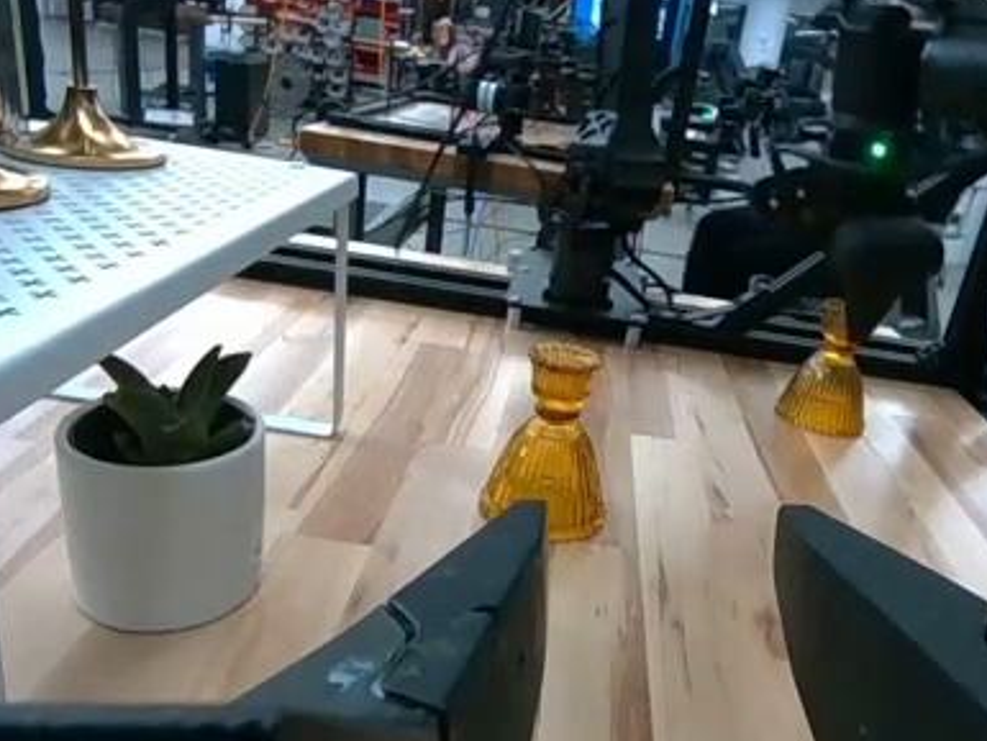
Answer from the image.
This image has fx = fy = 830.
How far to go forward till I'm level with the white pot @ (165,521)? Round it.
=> Roughly 19 centimeters.
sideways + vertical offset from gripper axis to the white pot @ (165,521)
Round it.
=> The alignment correction needed for the white pot @ (165,521) in the gripper's frame is 18 centimeters left and 9 centimeters down.
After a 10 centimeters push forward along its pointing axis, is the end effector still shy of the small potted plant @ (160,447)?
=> Yes.
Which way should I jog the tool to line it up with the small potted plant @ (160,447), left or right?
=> Left, that's it.
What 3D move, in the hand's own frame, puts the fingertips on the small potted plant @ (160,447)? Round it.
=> The gripper should go 18 centimeters left, 7 centimeters down and 20 centimeters forward.
